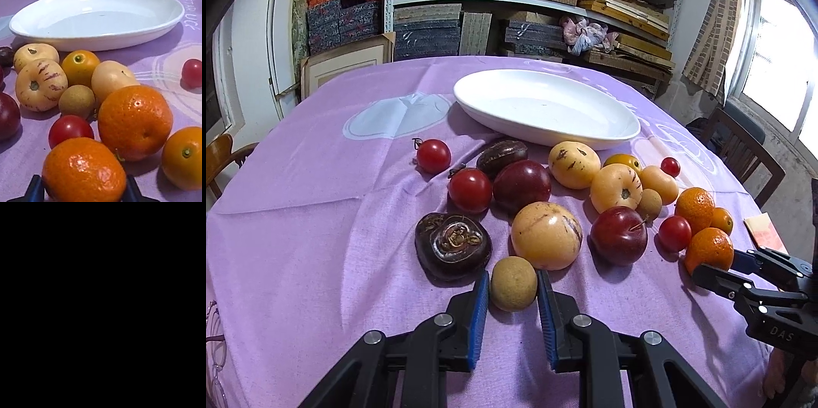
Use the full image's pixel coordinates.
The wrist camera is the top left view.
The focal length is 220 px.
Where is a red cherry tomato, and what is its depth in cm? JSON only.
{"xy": [70, 130], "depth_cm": 13.4}
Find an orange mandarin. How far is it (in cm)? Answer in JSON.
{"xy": [84, 179], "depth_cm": 9.8}
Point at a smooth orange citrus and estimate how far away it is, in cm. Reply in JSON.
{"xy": [192, 158], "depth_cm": 10.1}
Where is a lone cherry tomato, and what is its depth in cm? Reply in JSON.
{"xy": [195, 73], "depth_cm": 17.3}
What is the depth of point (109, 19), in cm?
30.4
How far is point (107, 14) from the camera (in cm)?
32.0
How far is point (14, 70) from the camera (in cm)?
24.8
